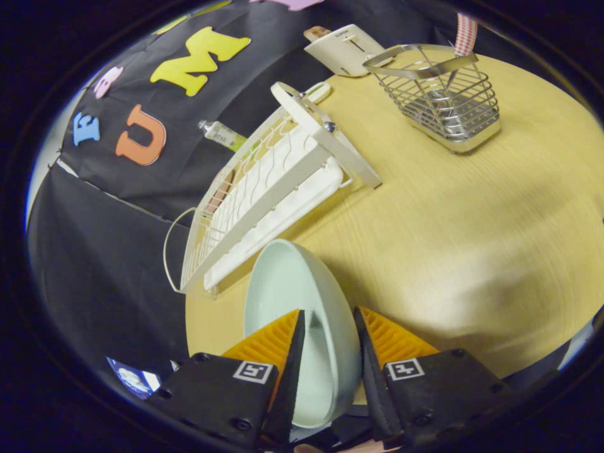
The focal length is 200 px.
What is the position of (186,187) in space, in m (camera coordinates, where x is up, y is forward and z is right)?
(0.241, 0.943, -0.629)

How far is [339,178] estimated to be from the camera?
17.5 cm

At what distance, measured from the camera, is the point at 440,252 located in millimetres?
111

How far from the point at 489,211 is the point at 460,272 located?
5.5 cm

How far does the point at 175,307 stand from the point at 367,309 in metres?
1.057

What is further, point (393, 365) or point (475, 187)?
point (475, 187)

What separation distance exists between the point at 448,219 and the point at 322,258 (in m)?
0.118

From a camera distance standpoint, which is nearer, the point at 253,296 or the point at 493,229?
the point at 493,229

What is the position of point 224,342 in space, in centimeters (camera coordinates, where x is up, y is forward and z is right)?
(-25.1, 30.7, -15.9)

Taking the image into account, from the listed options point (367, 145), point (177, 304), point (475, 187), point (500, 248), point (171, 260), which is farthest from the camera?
point (171, 260)

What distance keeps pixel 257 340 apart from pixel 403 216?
0.473 feet

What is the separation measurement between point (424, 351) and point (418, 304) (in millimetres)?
44

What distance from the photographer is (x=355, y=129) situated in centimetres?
25.6

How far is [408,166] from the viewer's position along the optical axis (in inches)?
6.42

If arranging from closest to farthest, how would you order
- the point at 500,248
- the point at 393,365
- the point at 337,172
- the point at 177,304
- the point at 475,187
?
the point at 393,365 < the point at 500,248 < the point at 475,187 < the point at 337,172 < the point at 177,304

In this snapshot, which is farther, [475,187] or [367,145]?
[367,145]

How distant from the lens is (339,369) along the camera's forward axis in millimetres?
69

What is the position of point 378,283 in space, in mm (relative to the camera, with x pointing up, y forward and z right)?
(-48, 135, 55)

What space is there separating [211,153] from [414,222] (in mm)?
926

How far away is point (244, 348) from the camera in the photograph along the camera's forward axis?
0.276 ft

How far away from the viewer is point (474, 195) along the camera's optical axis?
10.7cm

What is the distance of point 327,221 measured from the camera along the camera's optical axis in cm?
20.8

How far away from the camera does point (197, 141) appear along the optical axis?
29.34 inches
